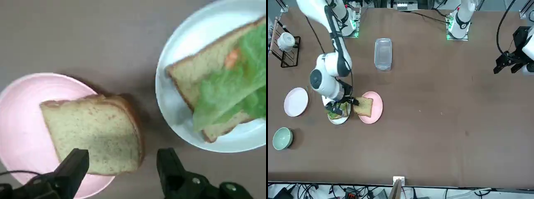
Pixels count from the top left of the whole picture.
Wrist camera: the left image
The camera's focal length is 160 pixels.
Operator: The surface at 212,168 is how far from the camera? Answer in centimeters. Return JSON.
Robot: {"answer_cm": 24.1}
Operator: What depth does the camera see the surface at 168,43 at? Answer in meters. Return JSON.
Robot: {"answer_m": 0.188}
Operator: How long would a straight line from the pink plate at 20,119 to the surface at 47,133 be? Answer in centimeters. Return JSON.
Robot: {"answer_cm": 4.6}
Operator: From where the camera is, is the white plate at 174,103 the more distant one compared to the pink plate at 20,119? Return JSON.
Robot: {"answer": false}
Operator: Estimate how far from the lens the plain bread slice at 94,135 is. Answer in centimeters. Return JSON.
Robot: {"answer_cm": 20.1}
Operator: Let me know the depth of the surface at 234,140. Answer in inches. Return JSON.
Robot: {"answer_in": 8.5}
